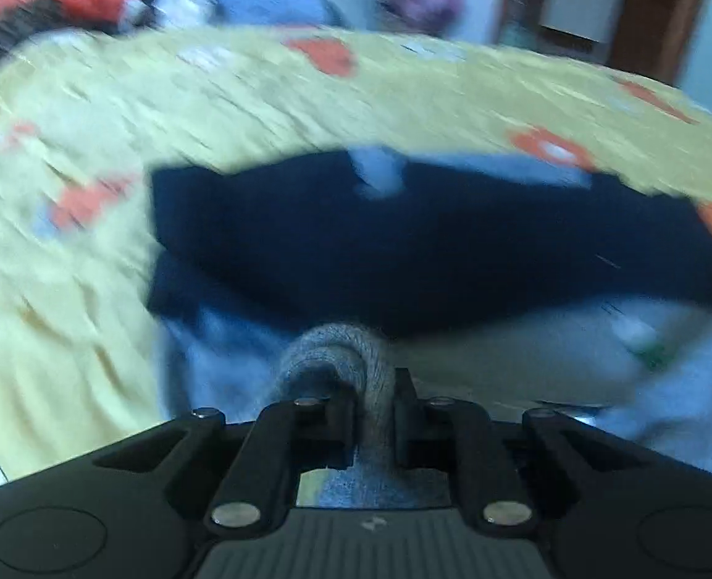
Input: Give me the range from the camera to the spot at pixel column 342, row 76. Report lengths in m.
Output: approximately 0.505 m
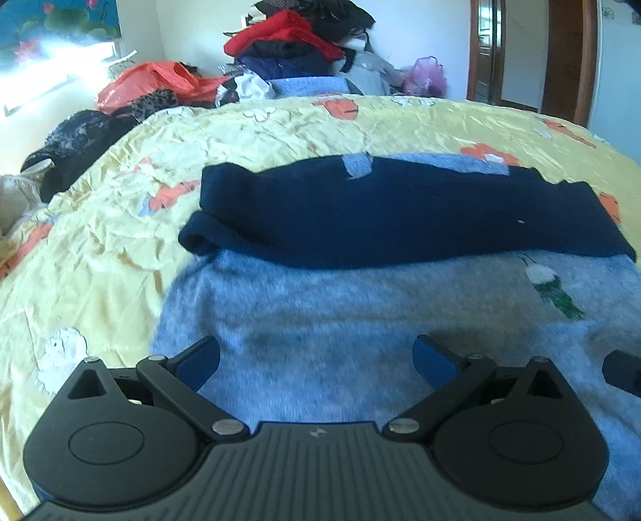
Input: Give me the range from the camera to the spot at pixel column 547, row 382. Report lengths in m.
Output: approximately 0.070 m
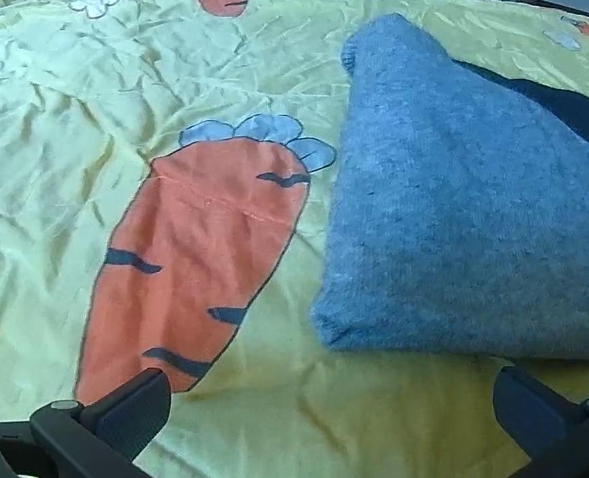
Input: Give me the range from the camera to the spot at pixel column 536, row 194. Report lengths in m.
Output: approximately 0.219 m
